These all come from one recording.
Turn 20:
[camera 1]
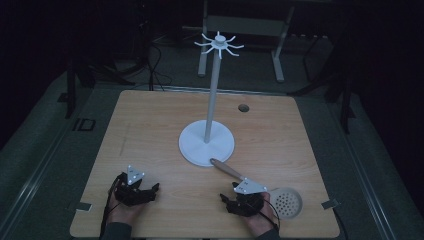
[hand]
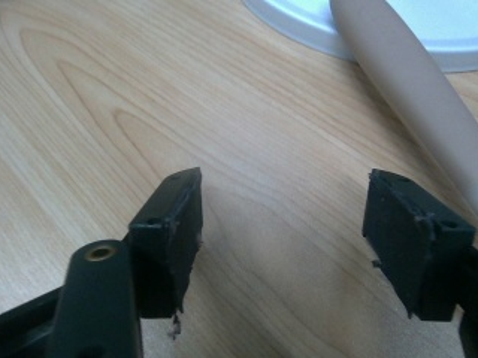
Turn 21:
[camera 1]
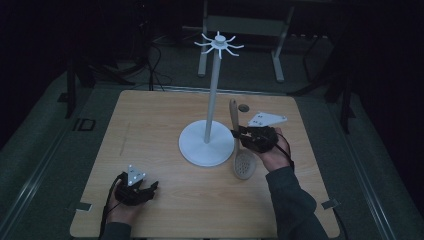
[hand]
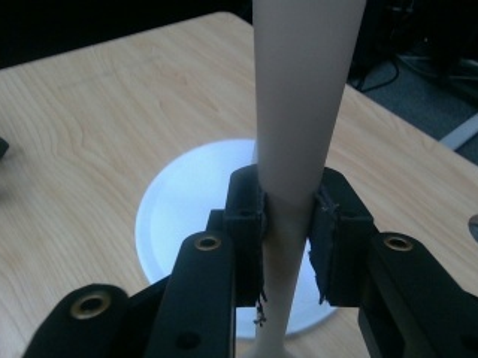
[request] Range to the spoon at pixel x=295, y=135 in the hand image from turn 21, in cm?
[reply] 7.1 cm.
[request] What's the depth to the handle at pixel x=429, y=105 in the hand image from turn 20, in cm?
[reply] Approximately 11.6 cm.
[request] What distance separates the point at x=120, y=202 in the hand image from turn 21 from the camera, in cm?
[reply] I'd estimate 32.0 cm.
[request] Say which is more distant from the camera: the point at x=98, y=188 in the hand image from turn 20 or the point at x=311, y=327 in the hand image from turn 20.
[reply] The point at x=98, y=188 in the hand image from turn 20.
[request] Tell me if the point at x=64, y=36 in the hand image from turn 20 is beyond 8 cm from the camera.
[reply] Yes.
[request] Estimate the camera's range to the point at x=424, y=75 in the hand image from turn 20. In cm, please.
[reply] The point at x=424, y=75 in the hand image from turn 20 sits about 12.1 cm away.
